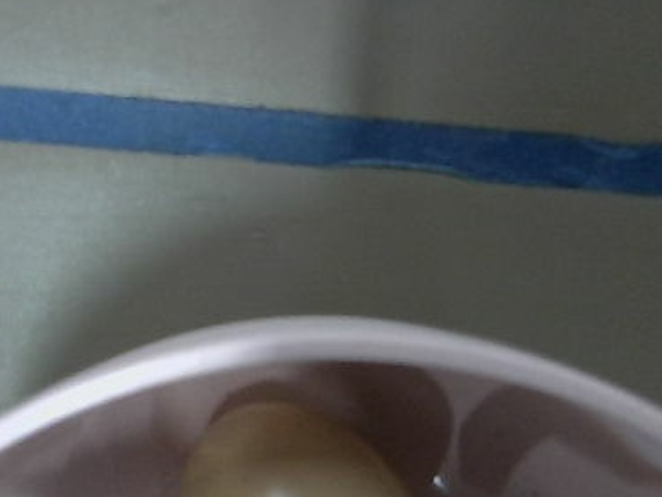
Operator: How far from the camera would you say pixel 436,65 is? Tell me briefly.
Robot: It's about 0.157m away.
Operator: How far from the camera would you say pixel 594,265 is? Tell me briefly.
Robot: It's about 0.167m away.
Operator: How far from the camera would you say pixel 15,420 is? Tell me briefly.
Robot: It's about 0.138m away.
